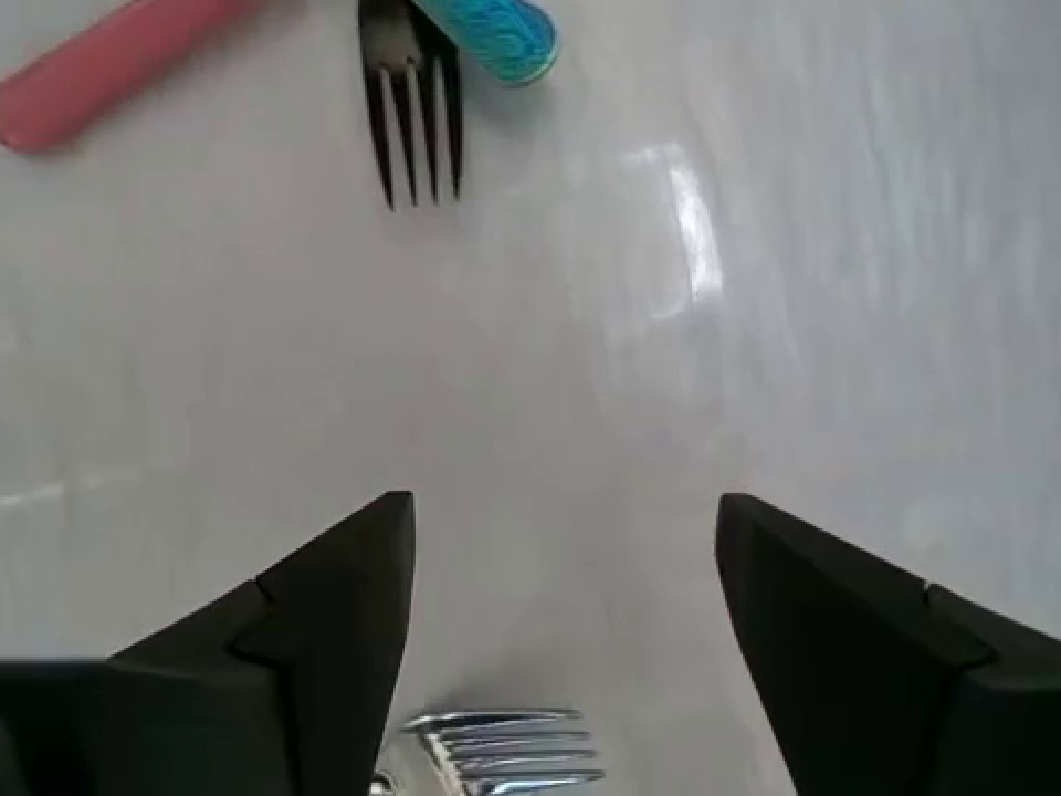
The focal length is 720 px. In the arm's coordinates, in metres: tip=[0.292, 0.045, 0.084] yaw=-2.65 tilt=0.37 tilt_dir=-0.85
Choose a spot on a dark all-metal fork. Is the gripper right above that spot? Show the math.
Dark all-metal fork: at (410, 51)
Going straight down, the gripper lands at: (570, 470)
Error right in the image ≈ -0.044 m
Error up in the image ≈ 0.111 m
Image right, in the arm's axes = (cos(yaw), sin(yaw)) = (cos(-2.65), sin(-2.65)) = (-0.882, -0.472)
Image up, in the arm's axes = (-sin(yaw), cos(yaw)) = (0.472, -0.882)
Move = error right × image right + error up × image up = -0.044 × (-0.882, -0.472) + 0.111 × (0.472, -0.882) = (0.091, -0.077) m
Goal = tip + move = (0.292, 0.045) + (0.091, -0.077) = (0.383, -0.032) m
Length of the move = √(0.091² + (-0.077)²) = 0.119 m
Lined up (within 0.02 m)? 0.119 ≥ 0.02, so no
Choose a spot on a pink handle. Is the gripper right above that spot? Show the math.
Pink handle: at (56, 96)
Going straight down, the gripper lands at: (570, 470)
Error right in the image ≈ -0.140 m
Error up in the image ≈ 0.101 m
Image right, in the arm's axes = (cos(yaw), sin(yaw)) = (cos(-2.65), sin(-2.65)) = (-0.882, -0.472)
Image up, in the arm's axes = (-sin(yaw), cos(yaw)) = (0.472, -0.882)
Move = error right × image right + error up × image up = -0.140 × (-0.882, -0.472) + 0.101 × (0.472, -0.882) = (0.171, -0.023) m
Goal = tip + move = (0.292, 0.045) + (0.171, -0.023) = (0.463, 0.022) m
Length of the move = √(0.171² + (-0.023)²) = 0.173 m
Lined up (within 0.02 m)? 0.173 ≥ 0.02, so no
